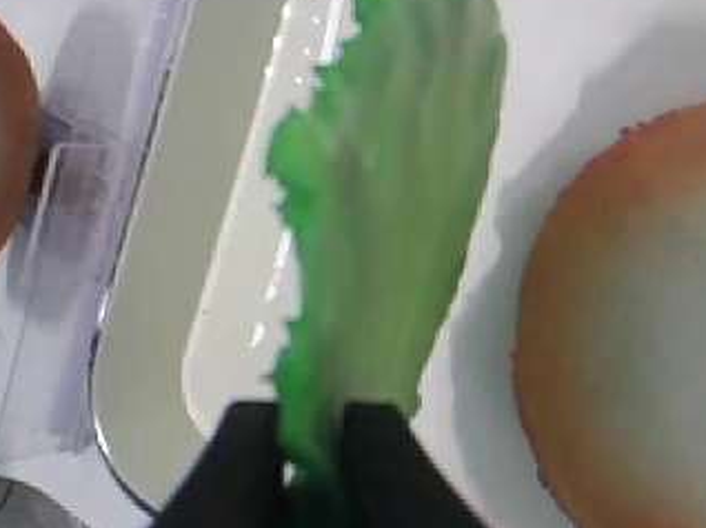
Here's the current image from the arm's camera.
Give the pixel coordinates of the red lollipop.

No red lollipop in view, so I can't say.

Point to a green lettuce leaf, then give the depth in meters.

column 398, row 178, 0.13 meters

